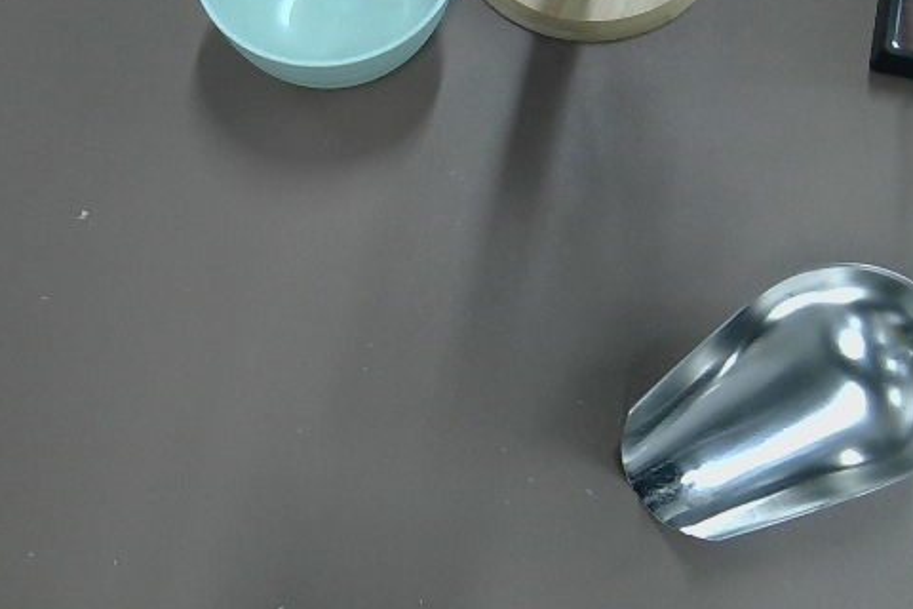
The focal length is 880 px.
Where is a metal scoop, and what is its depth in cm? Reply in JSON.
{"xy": [797, 402], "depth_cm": 38.9}
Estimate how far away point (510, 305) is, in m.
0.44
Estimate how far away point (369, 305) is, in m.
0.45
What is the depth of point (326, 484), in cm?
42.0
